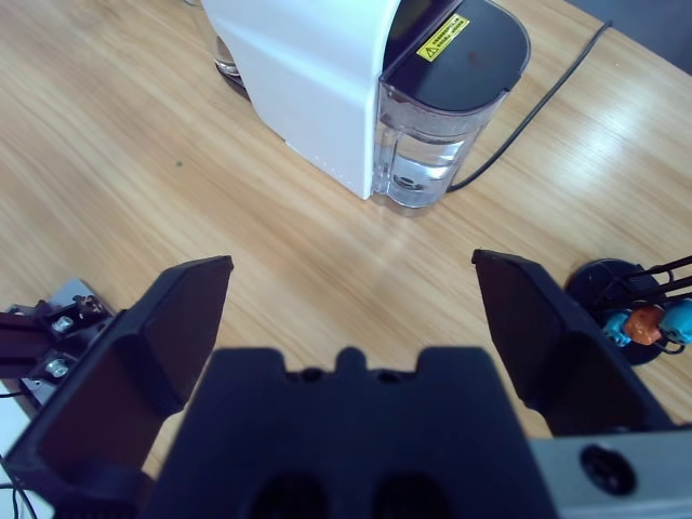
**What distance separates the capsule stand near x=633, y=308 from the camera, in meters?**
around 0.28 m

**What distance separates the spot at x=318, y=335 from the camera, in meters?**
around 0.33 m

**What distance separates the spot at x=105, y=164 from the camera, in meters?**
around 0.39 m

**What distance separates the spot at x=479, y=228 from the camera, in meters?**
around 0.36 m

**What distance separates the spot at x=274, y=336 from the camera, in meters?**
around 0.33 m

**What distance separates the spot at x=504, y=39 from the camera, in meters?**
around 0.21 m

